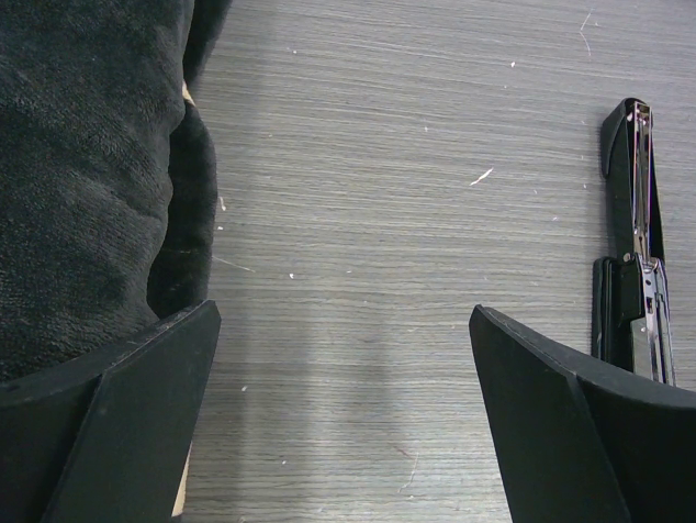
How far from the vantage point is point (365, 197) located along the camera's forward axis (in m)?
0.299

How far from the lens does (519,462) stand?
0.349 feet

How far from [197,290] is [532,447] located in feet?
0.658

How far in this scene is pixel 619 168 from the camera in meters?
0.319

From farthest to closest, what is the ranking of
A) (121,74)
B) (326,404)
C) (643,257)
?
1. (643,257)
2. (326,404)
3. (121,74)

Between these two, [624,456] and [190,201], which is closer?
[624,456]

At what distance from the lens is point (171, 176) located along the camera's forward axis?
0.844ft

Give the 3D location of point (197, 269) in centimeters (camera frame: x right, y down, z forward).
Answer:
(-8.8, 0.5, 25.1)

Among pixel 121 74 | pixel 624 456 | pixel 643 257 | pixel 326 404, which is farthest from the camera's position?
pixel 643 257

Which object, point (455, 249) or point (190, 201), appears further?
point (455, 249)

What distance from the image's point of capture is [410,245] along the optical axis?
0.951 ft

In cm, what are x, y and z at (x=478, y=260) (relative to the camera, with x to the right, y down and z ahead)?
(8.8, 0.0, 29.2)

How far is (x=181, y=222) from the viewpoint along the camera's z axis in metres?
0.255

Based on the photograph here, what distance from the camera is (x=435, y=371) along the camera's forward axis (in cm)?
26.1

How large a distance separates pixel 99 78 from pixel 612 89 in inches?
15.56

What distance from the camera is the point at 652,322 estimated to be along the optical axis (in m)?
0.261

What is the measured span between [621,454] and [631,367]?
0.764 feet

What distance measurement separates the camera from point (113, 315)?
14.5 cm

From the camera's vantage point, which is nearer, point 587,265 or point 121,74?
point 121,74

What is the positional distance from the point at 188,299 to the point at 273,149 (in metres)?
0.122

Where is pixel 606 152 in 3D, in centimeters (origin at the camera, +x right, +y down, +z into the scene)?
(20.4, -8.6, 33.6)

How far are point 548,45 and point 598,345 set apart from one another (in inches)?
10.57

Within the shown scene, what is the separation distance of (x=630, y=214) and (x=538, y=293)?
0.087 metres
